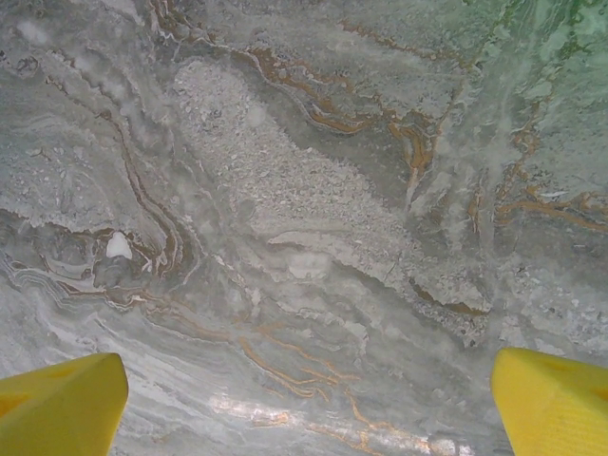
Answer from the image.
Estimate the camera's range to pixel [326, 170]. Approximately 20.5 cm.
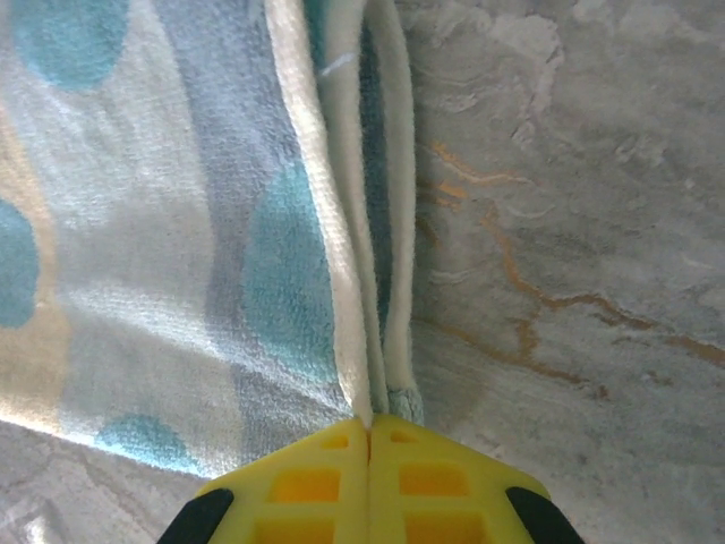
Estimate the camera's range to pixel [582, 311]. Approximately 8.6 cm.
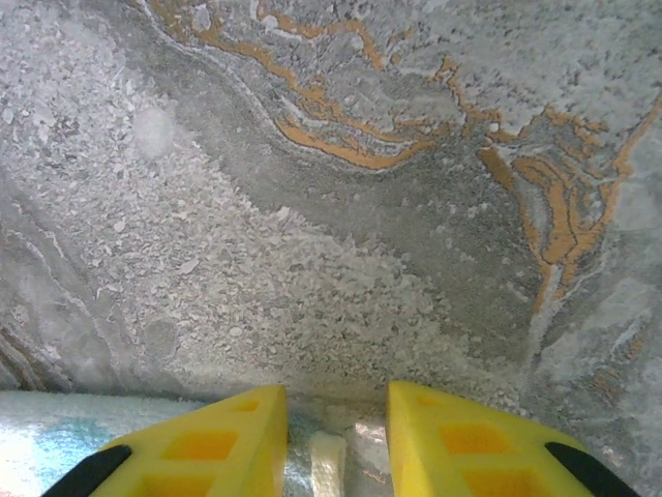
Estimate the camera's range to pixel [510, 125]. Approximately 7.8 cm.
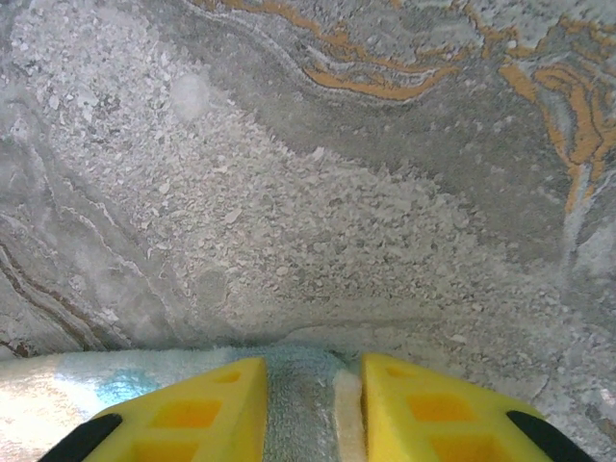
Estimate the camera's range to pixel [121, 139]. Approximately 11.0 cm.
